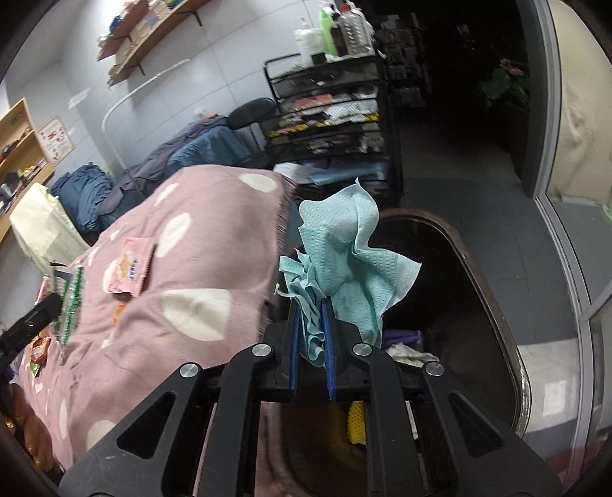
The camera sees the surface at (254, 142) at a depth of 126.8 centimetres.
The camera is separated from the surface at (172, 343) by 15.3 centimetres.
The z-distance from the camera to the surface at (428, 158) is 153.3 centimetres.
The surface at (179, 88) and the surface at (476, 341) differ in depth, and the closer of them is the surface at (476, 341).
Measured from the camera, the closer of the surface at (324, 150) and the surface at (283, 172) is the surface at (324, 150).
Going straight from the surface at (283, 172) to the surface at (172, 343) covers 65.4 centimetres.
The direct distance between the surface at (324, 150) and the surface at (179, 88) works out to 137.5 centimetres.
